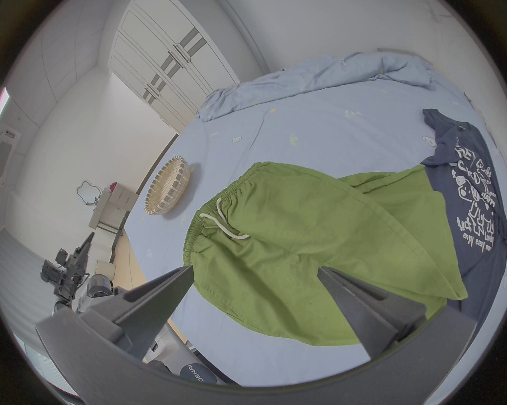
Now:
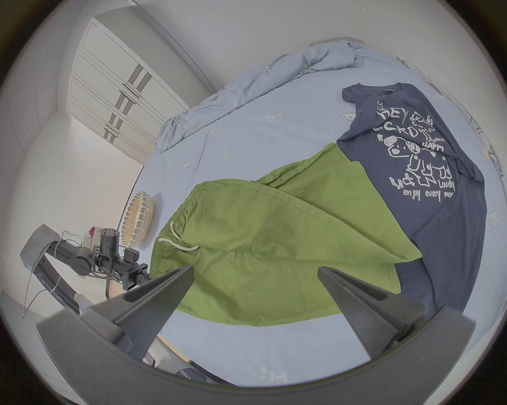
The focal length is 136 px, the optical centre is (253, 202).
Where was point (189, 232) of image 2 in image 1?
[247, 217]
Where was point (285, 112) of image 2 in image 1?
[365, 112]
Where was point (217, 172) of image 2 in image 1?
[281, 155]
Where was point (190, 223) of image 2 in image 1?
[249, 206]
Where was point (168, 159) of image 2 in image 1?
[212, 129]
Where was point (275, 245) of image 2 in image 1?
[357, 260]
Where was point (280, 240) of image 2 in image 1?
[363, 256]
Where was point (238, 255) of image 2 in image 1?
[302, 260]
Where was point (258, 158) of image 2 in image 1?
[337, 154]
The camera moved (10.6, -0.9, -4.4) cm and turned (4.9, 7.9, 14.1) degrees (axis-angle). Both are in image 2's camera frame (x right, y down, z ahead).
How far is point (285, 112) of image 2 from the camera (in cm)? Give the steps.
In image 1: (365, 112)
Lens distortion: too large to triangulate
Estimated depth: about 38.0 cm
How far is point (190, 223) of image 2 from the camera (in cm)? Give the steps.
In image 1: (249, 206)
Lens distortion: small
With the camera's turn undone = (249, 206) rotated by (-4.9, -7.9, -14.1) degrees = (233, 221)
Shift in x = 233 - 190 = 43 px
Pixels from centre = 233 - 253 = -20 px
Depth = (focal length * move right - pixels from centre * move ahead) / shift = (136 * 10.6 - (-20) * (-4.4)) / 43 = (1441.6 - 88) / 43 = 1353.6 / 43 = 31.5 cm
